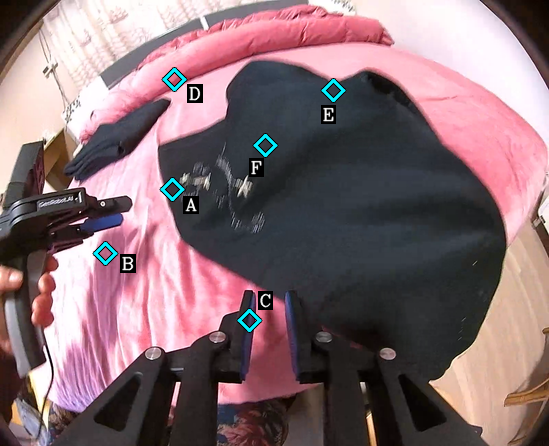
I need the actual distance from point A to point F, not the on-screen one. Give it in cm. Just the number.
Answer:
13.8
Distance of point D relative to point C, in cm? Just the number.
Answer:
92.1
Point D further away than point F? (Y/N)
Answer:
Y.
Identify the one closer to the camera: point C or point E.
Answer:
point C
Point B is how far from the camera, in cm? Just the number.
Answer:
24.4
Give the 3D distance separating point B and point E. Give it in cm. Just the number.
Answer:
35.6
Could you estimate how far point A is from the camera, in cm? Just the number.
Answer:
24.1
